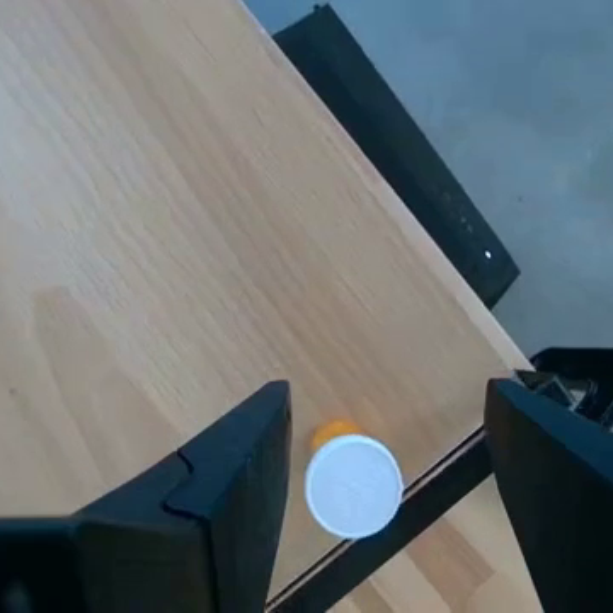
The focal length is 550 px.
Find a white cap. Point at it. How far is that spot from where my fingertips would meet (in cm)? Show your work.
Where the fingertips would meet: pixel (399, 402), depth ≈ 10.9 cm
White cap: pixel (355, 475), depth ≈ 14.7 cm
Ahead = object depth - fingertip depth = 14.7 - 10.9 = 3.8 cm
Right of the fingertips ≈ -0.8 cm
Down from the fingertips ≈ 2.6 cm
Total distance = sqrt(ahead^2 + right^2 + down^2) = sqrt(3.8^2 + (-0.8)^2 + 2.6^2) = 4.7 cm
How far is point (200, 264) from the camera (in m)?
0.209
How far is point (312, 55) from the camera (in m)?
0.709
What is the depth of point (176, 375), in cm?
20.5
